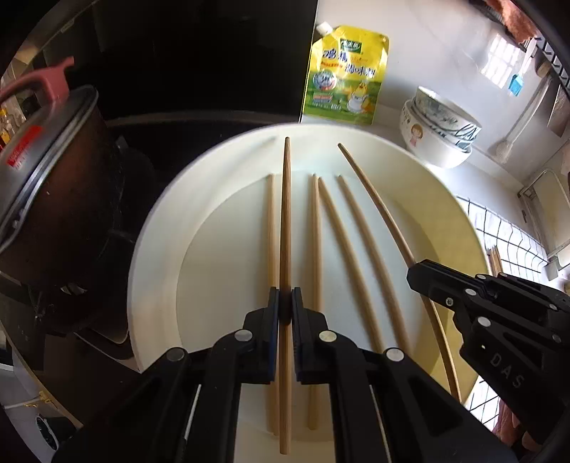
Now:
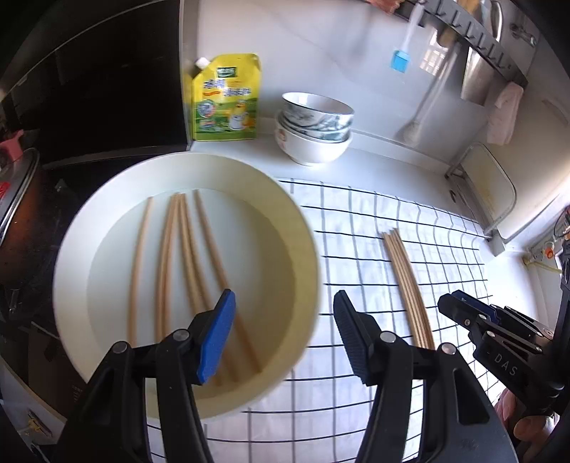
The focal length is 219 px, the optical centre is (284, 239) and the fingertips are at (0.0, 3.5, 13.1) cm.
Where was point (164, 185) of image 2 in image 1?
[295, 162]
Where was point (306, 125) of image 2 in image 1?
[447, 128]
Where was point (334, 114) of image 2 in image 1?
[473, 125]
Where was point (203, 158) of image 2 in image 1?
[360, 139]
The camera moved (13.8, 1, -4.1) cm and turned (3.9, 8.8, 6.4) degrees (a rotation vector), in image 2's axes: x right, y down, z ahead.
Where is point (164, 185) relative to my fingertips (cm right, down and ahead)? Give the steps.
Match in image 1: (295, 162)
Lens distortion: too large to triangulate
Depth ≈ 26.1 cm
Right of the camera ≈ -16.5 cm
Down from the camera ≈ -7.4 cm
From the fingertips = (right, down, depth) − fingertips = (-16.5, -7.4, 26.1) − (0.0, 3.5, 13.1) = (-16.5, -10.9, 13.0) cm
Would the fingertips close on that exact spot? no
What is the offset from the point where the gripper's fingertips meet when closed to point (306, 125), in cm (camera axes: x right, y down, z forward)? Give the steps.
Match in image 1: (447, 128)
Lens distortion: too large to triangulate
Depth ≈ 28.8 cm
Right of the camera ≈ 3.2 cm
Down from the camera ≈ -16.7 cm
From the fingertips = (right, down, depth) − fingertips = (3.2, -16.7, 28.8) − (0.0, 3.5, 13.1) = (3.2, -20.2, 15.7) cm
Would the fingertips close on that exact spot? no
